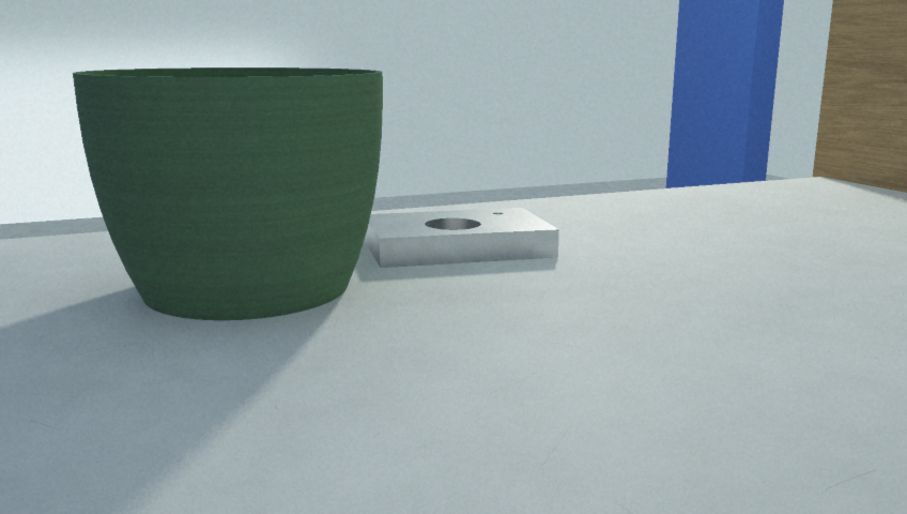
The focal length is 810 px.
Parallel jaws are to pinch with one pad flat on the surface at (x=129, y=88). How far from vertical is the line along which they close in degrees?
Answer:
89
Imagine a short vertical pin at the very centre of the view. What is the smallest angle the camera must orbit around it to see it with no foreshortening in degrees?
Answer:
15
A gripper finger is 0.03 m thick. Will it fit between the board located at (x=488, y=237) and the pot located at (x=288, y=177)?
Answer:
No
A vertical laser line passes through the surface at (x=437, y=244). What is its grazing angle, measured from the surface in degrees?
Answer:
0
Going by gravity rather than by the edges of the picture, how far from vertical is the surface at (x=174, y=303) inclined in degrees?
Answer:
22
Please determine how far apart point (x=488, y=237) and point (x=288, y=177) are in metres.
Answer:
0.18
